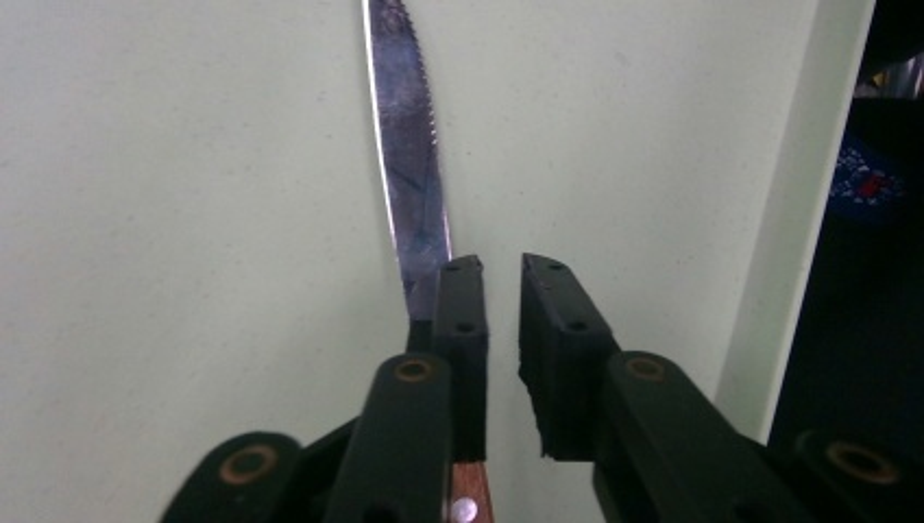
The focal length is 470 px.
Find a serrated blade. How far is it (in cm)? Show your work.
Position in the image: (406, 131)
Endpoints: (379, 162), (435, 155)
Apparent span = √((435 - 379)² + (162 - 155)²) = 56 px
True span ≈ 1.5 cm
Distance = focal length × true span / apparent span = 470 × 1.5 / 56 = 12.6 cm
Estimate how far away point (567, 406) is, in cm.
7.7
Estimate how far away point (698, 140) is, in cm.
14.6
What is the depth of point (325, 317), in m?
0.125
